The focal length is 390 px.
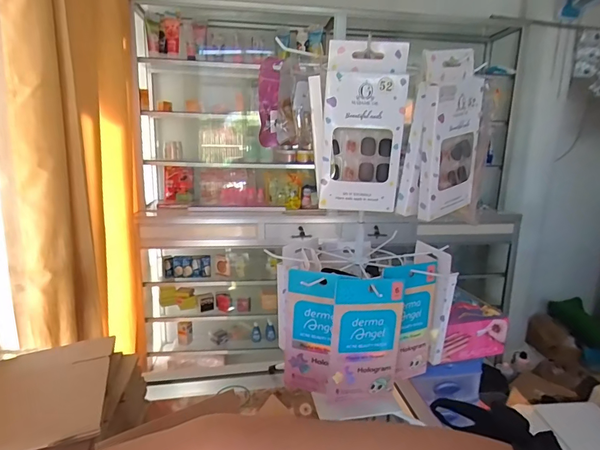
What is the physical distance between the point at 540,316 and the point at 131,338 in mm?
2261

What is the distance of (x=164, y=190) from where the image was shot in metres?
2.098

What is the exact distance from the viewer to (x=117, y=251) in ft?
4.783

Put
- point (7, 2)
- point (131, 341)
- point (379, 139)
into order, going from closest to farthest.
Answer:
point (379, 139) < point (7, 2) < point (131, 341)

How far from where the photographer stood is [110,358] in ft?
1.565

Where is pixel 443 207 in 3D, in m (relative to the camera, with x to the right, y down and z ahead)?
(0.133, -0.016, 0.363)

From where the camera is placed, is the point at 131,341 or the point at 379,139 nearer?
the point at 379,139

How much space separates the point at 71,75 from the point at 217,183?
3.697ft

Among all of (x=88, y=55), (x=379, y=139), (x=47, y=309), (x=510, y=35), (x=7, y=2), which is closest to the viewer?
(x=379, y=139)

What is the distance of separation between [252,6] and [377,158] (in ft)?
5.989

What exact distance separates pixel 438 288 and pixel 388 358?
0.112 m

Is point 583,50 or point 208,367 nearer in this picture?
point 208,367

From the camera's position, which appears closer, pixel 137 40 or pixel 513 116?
pixel 137 40

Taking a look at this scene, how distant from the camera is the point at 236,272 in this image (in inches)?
74.32

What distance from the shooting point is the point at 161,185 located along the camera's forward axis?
211.2 cm

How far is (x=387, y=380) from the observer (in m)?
0.433

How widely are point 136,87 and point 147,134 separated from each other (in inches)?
13.01

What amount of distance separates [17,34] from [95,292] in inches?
28.47

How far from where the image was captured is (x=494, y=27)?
6.895ft

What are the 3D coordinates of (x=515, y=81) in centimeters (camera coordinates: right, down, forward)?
(112.7, -75.0, 203.1)

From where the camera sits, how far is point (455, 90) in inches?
12.76

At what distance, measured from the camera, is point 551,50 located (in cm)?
208.6

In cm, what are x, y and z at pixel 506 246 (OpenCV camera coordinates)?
(103.4, 10.7, 194.2)
